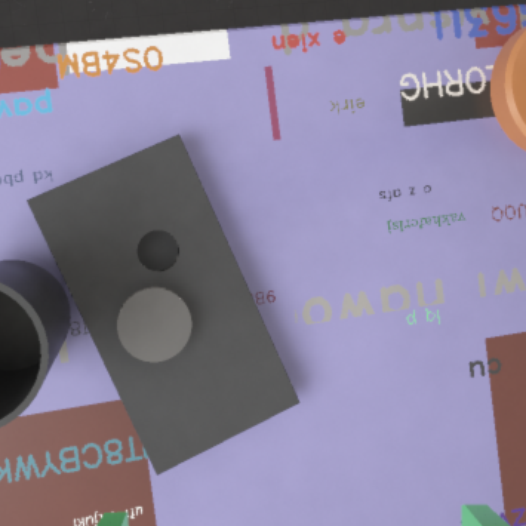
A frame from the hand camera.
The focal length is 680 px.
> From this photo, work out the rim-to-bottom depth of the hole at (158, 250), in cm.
1
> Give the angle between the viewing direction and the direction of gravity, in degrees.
12
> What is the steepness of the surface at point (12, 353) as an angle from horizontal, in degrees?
0
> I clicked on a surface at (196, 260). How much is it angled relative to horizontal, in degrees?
0
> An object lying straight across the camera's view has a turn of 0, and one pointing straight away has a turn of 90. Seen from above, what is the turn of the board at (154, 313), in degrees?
66
